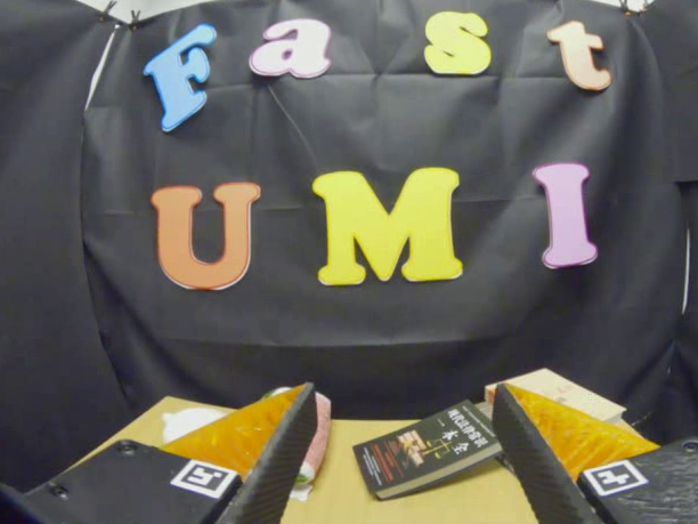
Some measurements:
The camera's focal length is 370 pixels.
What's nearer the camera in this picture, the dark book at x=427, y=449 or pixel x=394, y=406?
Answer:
dark book at x=427, y=449
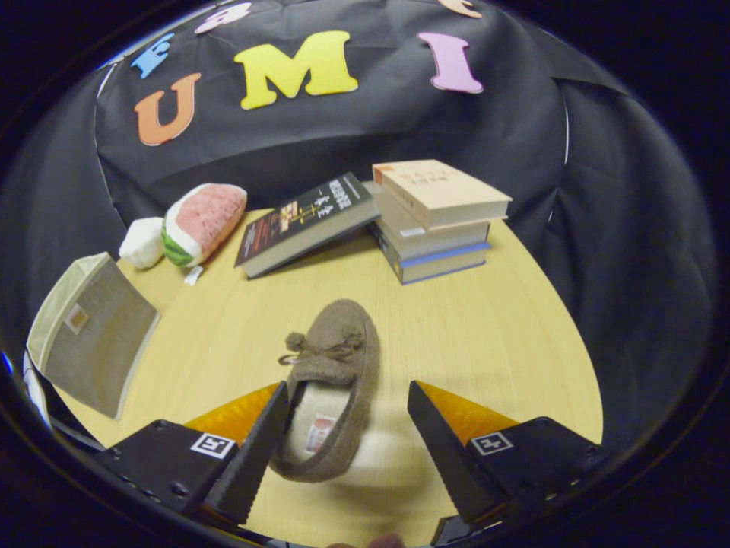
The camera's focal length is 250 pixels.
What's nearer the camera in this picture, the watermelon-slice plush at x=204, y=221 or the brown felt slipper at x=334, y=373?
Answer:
brown felt slipper
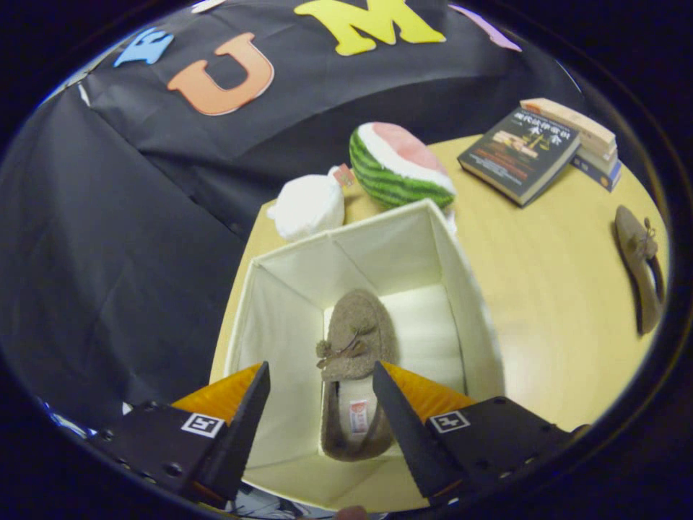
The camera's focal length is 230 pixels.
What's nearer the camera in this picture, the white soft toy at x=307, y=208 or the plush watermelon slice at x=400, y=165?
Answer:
plush watermelon slice
